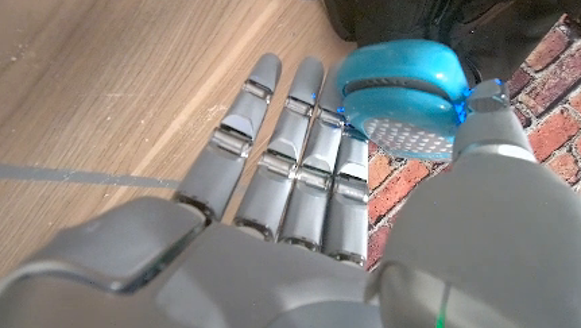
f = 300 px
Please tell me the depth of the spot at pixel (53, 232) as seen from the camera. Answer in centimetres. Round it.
About 42 centimetres.
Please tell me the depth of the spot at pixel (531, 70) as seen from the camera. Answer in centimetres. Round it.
About 62 centimetres.
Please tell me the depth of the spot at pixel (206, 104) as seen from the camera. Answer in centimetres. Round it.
About 40 centimetres.
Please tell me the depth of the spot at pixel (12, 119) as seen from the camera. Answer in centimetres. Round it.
About 29 centimetres.
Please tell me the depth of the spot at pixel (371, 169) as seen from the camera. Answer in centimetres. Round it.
About 80 centimetres.
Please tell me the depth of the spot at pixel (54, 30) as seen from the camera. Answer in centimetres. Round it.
About 26 centimetres.
